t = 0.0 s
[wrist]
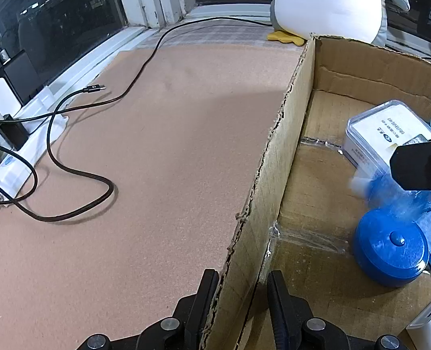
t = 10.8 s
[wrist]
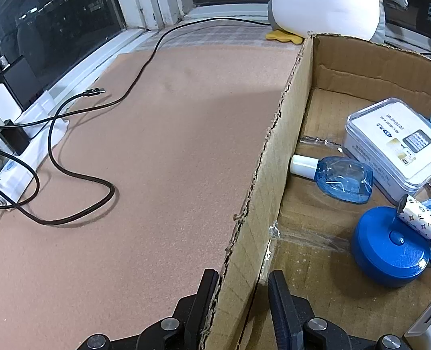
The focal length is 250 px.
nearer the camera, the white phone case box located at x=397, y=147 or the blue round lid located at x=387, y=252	the blue round lid
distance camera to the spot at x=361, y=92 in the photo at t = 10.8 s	20 cm
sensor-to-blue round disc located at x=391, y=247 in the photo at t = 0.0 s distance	10 cm
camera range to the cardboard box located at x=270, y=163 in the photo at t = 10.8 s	11 cm
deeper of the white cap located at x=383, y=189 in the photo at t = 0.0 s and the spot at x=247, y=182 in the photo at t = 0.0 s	the spot at x=247, y=182 in the photo at t = 0.0 s
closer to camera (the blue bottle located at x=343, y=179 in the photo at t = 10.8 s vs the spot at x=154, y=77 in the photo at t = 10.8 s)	the blue bottle located at x=343, y=179 in the photo at t = 10.8 s
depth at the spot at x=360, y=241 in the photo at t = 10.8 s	11 cm
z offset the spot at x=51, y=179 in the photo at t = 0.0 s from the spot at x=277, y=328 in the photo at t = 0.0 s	14 cm
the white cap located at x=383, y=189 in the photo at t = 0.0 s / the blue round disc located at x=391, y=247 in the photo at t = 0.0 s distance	4 cm
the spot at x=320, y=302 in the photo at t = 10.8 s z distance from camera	11 cm
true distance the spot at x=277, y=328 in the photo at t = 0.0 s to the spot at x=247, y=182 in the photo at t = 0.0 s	11 cm
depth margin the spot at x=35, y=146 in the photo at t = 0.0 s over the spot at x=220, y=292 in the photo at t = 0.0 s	17 cm
